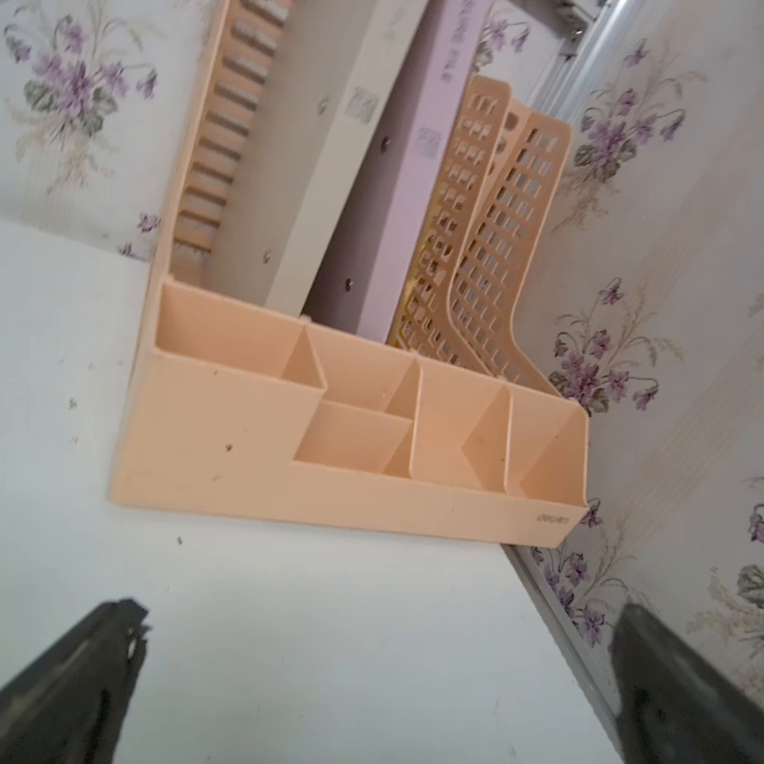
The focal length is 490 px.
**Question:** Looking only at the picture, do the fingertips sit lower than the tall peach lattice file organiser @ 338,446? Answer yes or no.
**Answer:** yes

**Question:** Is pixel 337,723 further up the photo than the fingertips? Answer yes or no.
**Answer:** no

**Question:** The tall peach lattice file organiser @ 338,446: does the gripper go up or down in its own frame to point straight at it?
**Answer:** down

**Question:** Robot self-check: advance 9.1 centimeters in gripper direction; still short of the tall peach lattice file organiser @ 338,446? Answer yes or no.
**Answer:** yes

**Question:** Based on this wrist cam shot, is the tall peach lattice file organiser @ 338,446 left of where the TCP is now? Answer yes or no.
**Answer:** yes

